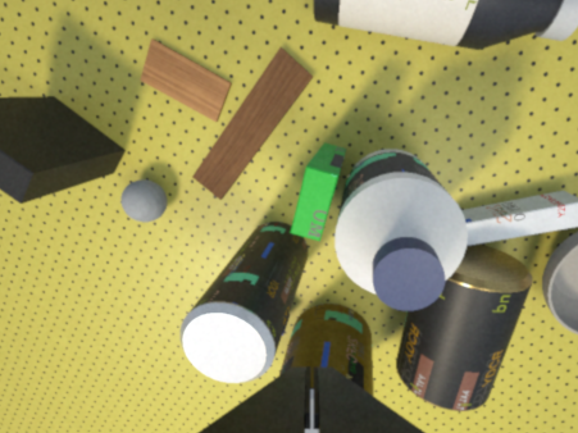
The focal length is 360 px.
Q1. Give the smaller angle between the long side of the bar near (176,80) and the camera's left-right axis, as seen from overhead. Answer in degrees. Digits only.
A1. 26

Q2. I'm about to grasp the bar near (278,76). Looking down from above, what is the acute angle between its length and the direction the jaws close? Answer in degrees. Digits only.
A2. 50

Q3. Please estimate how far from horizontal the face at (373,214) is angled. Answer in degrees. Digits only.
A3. 53

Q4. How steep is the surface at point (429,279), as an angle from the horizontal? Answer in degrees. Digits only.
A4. 0

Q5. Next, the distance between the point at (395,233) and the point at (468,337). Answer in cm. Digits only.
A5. 11.8

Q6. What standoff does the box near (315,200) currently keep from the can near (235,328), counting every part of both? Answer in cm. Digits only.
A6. 3.3

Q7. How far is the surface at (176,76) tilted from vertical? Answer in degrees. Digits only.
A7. 90

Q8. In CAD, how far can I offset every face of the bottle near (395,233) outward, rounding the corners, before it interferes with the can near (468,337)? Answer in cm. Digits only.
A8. 0.8

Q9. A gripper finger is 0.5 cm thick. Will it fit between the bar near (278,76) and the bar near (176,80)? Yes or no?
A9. Yes.

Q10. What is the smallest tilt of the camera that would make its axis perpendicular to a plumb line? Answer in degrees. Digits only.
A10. 68

